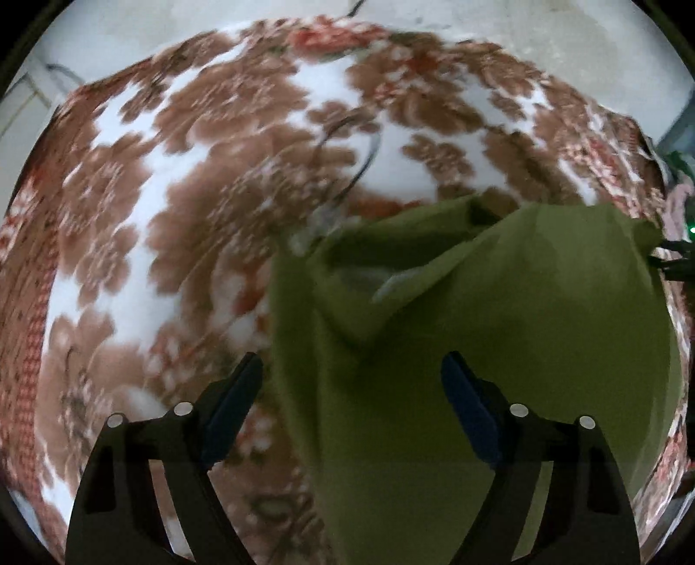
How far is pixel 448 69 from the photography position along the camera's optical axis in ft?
1.09

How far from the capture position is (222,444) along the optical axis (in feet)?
0.22

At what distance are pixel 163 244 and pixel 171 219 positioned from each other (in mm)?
25

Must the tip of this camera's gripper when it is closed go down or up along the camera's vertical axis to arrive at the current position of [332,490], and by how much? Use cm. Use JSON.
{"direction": "down", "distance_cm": 8.1}

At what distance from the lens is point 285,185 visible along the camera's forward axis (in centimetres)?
21.5

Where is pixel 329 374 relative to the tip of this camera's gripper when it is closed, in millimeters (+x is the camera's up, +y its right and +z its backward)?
(-14, -13, -13)

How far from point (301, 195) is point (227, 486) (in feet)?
0.77

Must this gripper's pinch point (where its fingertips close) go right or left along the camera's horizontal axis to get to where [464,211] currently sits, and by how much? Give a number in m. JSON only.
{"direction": "right", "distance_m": 0.077}

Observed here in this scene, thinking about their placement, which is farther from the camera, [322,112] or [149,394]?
[322,112]

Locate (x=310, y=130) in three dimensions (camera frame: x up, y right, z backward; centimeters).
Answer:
(16.8, -4.5, -24.8)

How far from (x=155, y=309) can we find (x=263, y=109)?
24.7 centimetres

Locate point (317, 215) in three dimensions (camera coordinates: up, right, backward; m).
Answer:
(0.058, -0.028, -0.209)

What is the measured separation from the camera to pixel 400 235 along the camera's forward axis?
16.6 centimetres

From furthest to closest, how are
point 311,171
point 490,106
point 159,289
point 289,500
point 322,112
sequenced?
point 490,106, point 322,112, point 311,171, point 159,289, point 289,500

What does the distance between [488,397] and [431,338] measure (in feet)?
0.25

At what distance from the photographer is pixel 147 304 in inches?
6.50

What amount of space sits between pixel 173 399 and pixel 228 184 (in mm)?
184

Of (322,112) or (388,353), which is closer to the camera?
(388,353)

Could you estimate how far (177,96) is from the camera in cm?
24.0

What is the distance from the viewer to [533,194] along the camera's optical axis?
0.27 m

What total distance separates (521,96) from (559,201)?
27.5cm

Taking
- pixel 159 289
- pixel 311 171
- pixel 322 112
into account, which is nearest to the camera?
pixel 159 289

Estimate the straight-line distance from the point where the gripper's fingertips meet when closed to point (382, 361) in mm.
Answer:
28

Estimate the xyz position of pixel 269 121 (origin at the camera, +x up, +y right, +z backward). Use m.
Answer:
(0.184, -0.091, -0.245)

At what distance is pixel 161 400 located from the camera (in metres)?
0.14

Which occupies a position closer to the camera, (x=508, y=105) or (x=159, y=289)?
(x=159, y=289)

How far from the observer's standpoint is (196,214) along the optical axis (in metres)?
0.20
